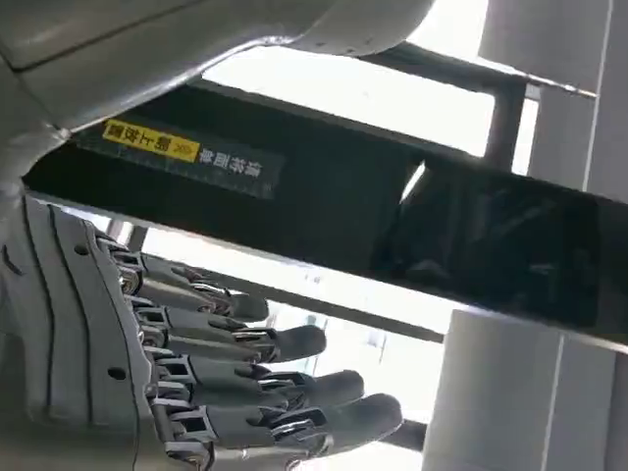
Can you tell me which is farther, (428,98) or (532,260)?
(428,98)

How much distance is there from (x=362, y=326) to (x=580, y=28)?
88.29 inches

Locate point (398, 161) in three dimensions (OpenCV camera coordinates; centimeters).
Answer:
(9.0, -7.9, 45.4)

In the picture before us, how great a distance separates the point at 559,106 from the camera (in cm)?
247.4

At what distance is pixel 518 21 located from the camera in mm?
2616

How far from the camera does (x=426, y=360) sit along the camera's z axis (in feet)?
9.217

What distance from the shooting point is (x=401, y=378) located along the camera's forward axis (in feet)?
9.155

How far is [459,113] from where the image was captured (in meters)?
2.727

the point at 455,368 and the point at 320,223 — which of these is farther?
the point at 455,368

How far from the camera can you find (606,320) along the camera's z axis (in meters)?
0.437

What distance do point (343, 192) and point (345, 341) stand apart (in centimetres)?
251.9

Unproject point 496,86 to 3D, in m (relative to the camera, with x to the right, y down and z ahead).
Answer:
(1.148, -0.940, 2.698)

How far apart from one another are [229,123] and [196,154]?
0.158 ft

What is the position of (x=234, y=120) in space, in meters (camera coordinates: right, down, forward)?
(-0.085, -0.122, 0.446)

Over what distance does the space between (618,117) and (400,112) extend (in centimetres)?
117.2

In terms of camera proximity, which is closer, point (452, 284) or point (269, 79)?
point (452, 284)

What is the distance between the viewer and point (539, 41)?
256.9 centimetres

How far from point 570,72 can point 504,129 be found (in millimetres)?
461

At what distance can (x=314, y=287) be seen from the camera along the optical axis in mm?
2899

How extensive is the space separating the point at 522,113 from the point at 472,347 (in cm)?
147.0

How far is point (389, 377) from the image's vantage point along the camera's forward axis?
279.4cm
